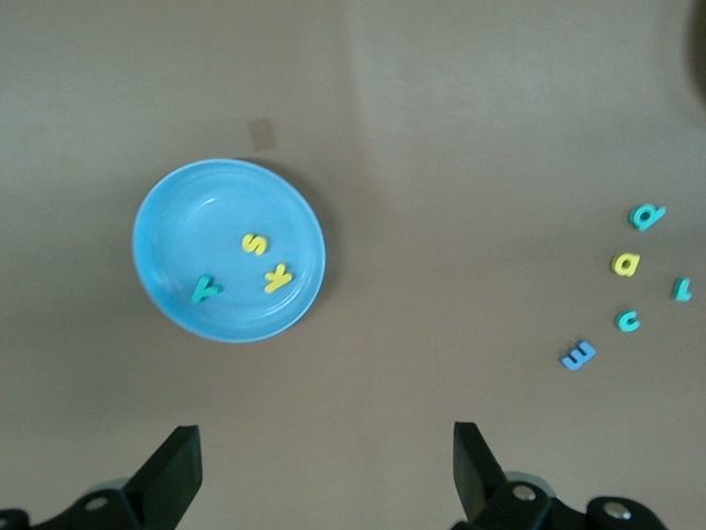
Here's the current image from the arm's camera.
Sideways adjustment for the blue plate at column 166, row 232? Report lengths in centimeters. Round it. 19 centimetres left
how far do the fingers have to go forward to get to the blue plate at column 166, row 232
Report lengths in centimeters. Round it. 29 centimetres
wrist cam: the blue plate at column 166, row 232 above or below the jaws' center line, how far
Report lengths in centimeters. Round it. 8 centimetres up
